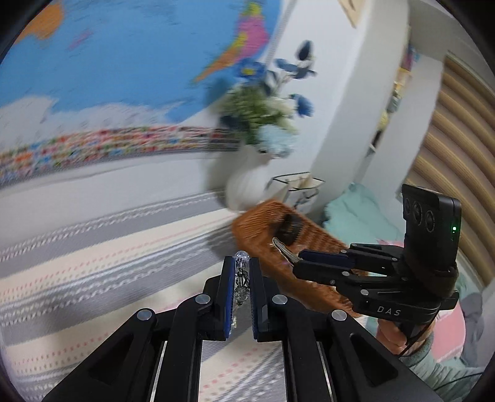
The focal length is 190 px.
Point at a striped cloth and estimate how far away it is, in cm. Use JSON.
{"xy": [127, 268], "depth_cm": 25.9}
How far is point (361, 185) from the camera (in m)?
1.03
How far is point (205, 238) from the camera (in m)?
0.37
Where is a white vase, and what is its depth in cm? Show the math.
Location: (246, 185)
Endpoints: (231, 174), (266, 185)
Size in pixels = sqrt((266 - 231)**2 + (185 - 174)**2) = 37 px
Physical size ~ 8.4 cm
Depth = focal length * physical size / size in pixels = 190 * 8.4 / 37 = 43.1 cm
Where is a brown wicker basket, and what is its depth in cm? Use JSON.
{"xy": [253, 229], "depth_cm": 40.0}
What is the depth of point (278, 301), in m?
0.08
